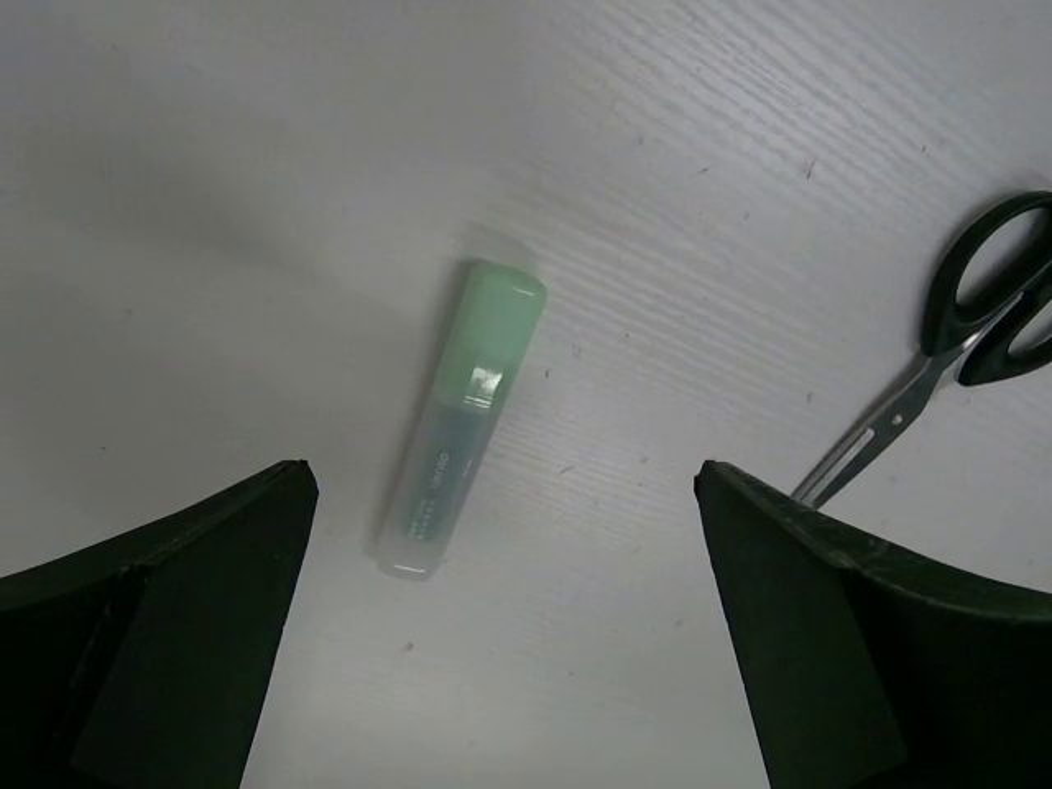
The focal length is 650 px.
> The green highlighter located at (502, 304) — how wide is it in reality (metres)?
0.023 m
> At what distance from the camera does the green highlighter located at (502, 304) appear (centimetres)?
19.3 cm
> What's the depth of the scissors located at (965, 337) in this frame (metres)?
0.223 m
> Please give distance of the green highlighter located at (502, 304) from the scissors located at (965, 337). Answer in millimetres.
164 mm
